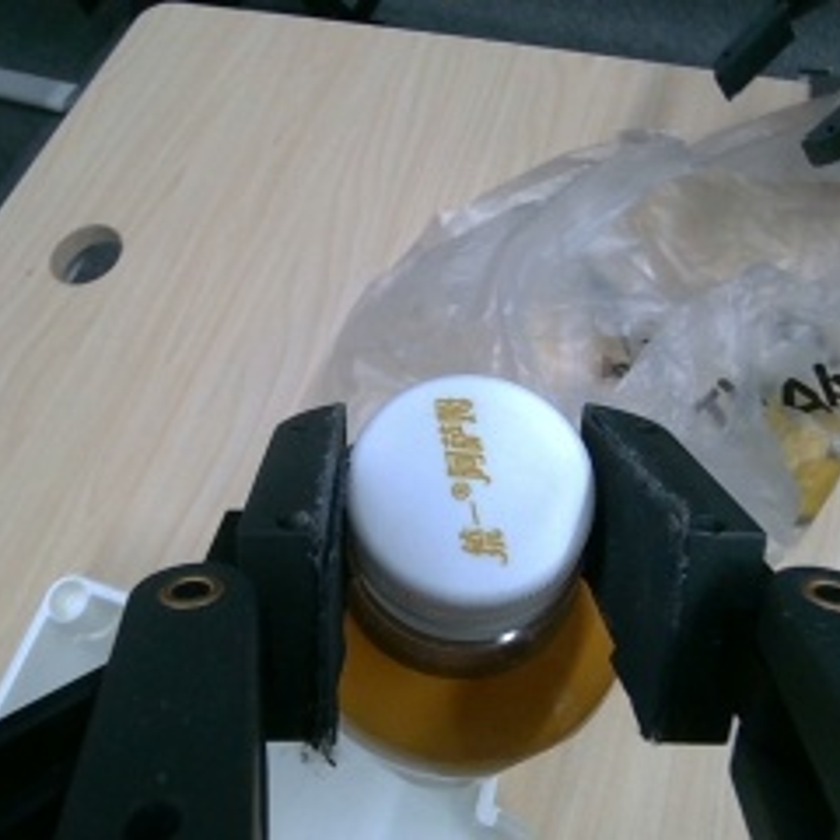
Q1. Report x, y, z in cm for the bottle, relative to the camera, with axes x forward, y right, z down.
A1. (9.4, 1.0, 3.2)

